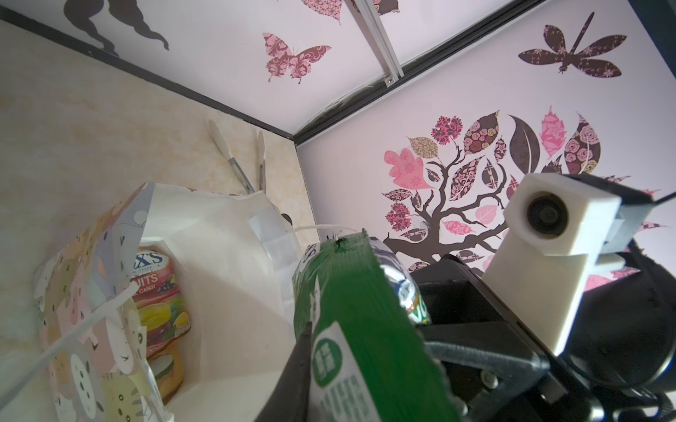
Question: Work out whether the surface at column 273, row 106 or the surface at column 145, row 18 is the more distant one. Tell me briefly.
Answer: The more distant is the surface at column 273, row 106.

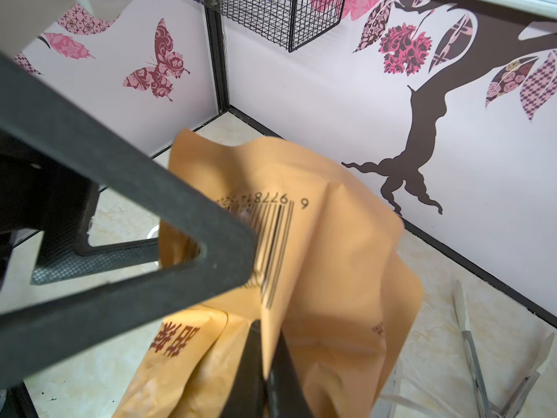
Question: Work out whether the surface at column 173, row 342 or the surface at column 394, row 86 is the more distant one. Tell me briefly.
Answer: The more distant is the surface at column 394, row 86.

